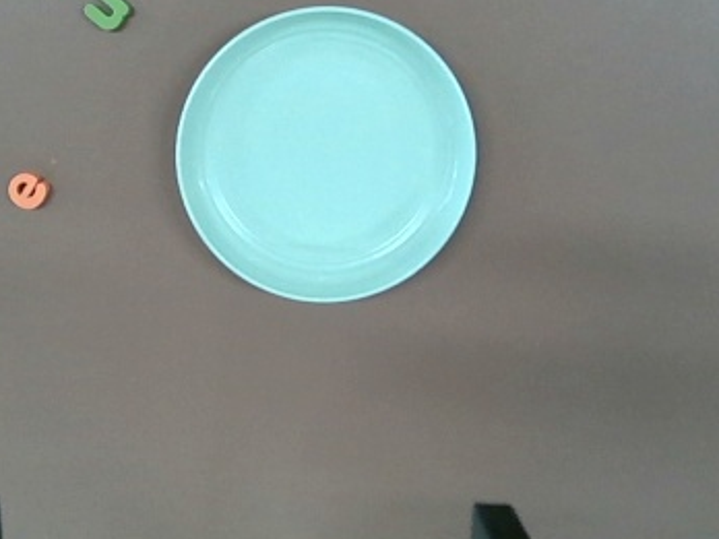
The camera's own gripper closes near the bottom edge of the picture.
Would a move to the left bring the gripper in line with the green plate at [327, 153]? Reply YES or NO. NO
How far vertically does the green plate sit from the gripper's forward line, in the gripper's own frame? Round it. 7 centimeters up.
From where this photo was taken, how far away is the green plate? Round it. It's roughly 55 centimeters from the lens.
